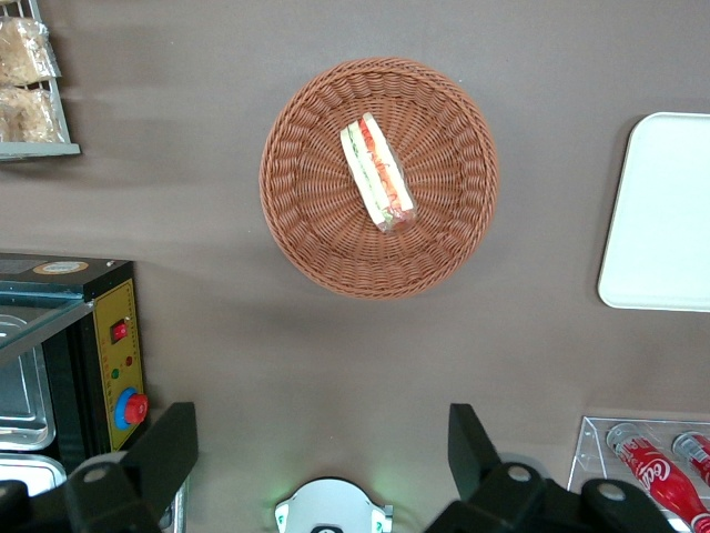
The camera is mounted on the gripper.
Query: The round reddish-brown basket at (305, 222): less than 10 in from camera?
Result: nope
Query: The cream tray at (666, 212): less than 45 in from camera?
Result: yep
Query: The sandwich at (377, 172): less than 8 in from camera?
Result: nope
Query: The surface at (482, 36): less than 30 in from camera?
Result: yep
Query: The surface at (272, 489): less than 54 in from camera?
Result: yep
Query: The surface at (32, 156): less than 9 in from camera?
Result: nope
